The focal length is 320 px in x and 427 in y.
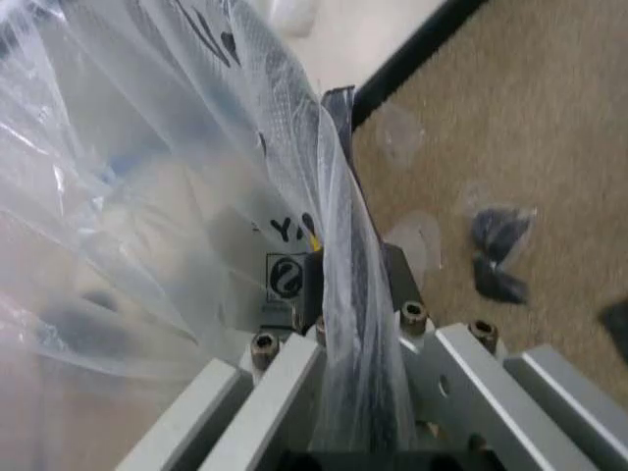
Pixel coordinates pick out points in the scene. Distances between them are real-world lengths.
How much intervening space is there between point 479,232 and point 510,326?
98 mm

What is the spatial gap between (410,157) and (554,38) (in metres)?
0.213

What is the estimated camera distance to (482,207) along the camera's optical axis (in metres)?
0.429

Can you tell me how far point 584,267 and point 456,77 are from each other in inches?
10.25

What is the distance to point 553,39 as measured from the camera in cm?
41.6

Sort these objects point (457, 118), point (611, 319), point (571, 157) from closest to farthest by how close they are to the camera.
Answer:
point (611, 319) → point (571, 157) → point (457, 118)

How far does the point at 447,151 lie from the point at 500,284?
16.2 centimetres

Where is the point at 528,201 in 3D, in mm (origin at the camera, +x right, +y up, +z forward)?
(277, 34, 399)

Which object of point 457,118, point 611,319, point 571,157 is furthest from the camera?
point 457,118

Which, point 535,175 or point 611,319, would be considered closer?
point 611,319

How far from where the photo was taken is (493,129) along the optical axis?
441mm

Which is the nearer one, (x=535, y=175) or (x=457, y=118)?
(x=535, y=175)

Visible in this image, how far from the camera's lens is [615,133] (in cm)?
36.3

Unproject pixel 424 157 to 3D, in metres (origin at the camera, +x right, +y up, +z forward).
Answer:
(0.176, 0.093, 0.489)

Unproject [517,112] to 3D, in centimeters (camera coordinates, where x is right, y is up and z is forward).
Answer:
(28.1, 12.8, 42.6)

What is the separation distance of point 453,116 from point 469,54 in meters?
0.076

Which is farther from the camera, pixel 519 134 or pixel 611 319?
pixel 519 134

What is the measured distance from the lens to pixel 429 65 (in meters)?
0.510

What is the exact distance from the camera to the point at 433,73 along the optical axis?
505mm

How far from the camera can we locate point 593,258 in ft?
1.154

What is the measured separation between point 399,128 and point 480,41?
147 mm

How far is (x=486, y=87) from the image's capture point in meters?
0.456

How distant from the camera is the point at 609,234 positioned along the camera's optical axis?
13.72 inches
